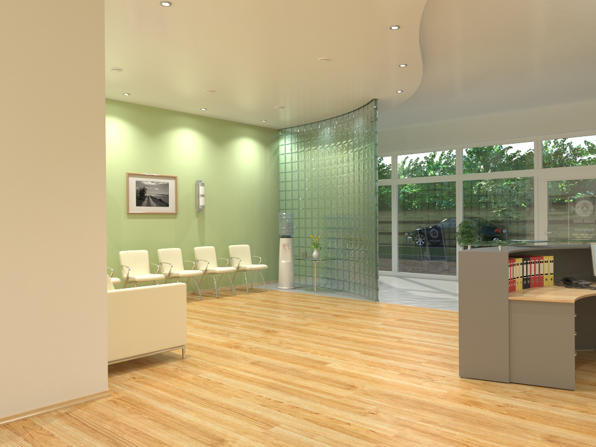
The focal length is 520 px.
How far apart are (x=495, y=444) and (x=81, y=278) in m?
3.03

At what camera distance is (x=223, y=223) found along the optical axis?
400 inches

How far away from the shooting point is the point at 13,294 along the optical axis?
137 inches

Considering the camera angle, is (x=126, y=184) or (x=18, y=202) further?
(x=126, y=184)

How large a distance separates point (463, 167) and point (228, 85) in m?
5.97

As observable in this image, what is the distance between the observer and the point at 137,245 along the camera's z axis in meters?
8.75

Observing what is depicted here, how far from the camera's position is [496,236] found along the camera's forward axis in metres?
10.8

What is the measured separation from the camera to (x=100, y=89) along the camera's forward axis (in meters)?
3.96

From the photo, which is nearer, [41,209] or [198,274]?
[41,209]

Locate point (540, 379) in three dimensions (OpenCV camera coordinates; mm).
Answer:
(1937, 1244, 4124)

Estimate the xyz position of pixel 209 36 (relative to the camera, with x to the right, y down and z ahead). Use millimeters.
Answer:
(-961, -2026, 5590)

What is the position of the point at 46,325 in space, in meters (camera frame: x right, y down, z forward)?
(-1.78, 0.72, 3.66)

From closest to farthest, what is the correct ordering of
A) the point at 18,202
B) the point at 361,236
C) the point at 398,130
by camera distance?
the point at 18,202 → the point at 361,236 → the point at 398,130

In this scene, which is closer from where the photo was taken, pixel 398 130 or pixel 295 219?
pixel 295 219

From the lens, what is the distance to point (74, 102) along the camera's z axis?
381cm

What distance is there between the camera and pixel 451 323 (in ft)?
22.0

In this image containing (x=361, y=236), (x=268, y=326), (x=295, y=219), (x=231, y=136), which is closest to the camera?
(x=268, y=326)

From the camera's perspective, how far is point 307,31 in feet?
17.9

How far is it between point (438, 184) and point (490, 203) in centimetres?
127

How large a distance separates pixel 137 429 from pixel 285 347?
7.59 ft

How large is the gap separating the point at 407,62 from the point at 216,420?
16.3 ft

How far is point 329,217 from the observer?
10168 millimetres

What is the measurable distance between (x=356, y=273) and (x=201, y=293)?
2.92m
